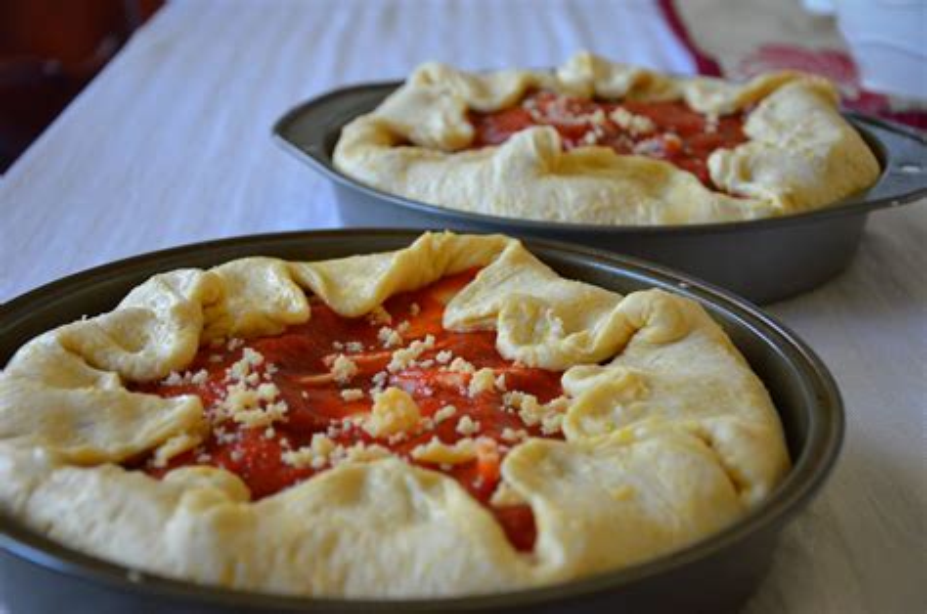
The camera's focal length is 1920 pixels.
Q1. How long would a straight line from the surface at <536, 143> to the baked pizza crust located at <597, 175> be? [inches] Reply in plain English.
A1. That's roughly 1.0 inches.

Q2. How long would a straight line from the surface at <728, 437> to the surface at <466, 325> be? [inches] Reply in plain English.
A2. That's roughly 4.5 inches.

Q3. Where along the depth axis is the surface at <157, 454>, counting from the camera? [inches] Reply in plain English.
A3. The surface at <157, 454> sits about 21.0 inches away.

Q4. Which one is more distant from the lens: the surface at <728, 437> or the baked pizza crust located at <597, 175>? Reply in plain English.
A4. That would be the baked pizza crust located at <597, 175>.

Q5. Between the surface at <466, 325> and the surface at <536, 143>, which is at greater depth? Reply in plain English.
A5. Looks like the surface at <536, 143>.

